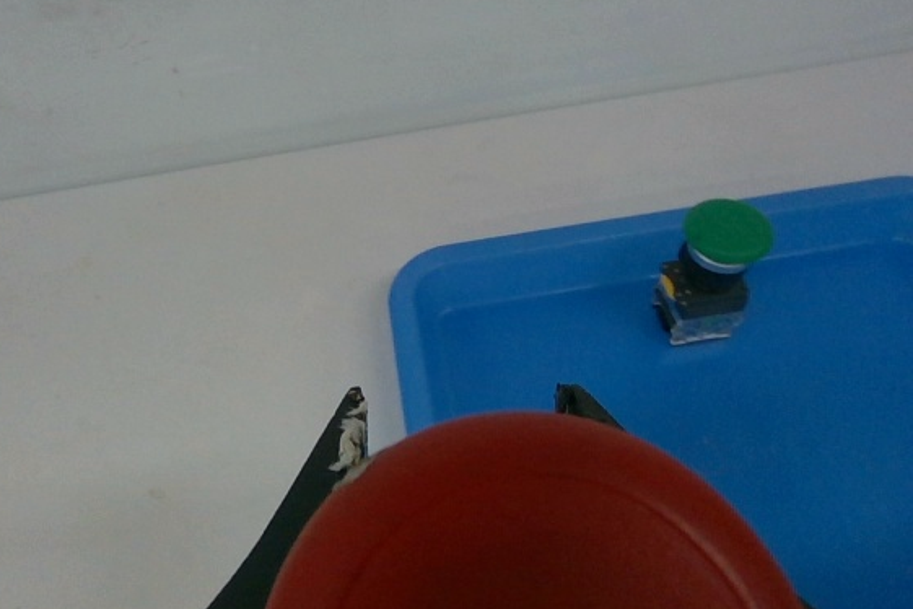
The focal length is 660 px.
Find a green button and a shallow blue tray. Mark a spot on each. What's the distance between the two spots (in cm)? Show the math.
Green button: pixel (726, 232), depth ≈ 29.9 cm
Shallow blue tray: pixel (791, 411), depth ≈ 32.1 cm
Offset in the image plane ≈ 9.6 cm
Depth offset = 32.1 - 29.9 = 2.2 cm
Straight-line distance = √(offset in the image plane² + depth offset²) = √(9.6² + 2.2²) = 9.8 cm
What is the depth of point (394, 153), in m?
0.477
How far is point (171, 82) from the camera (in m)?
0.473
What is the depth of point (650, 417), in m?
0.325
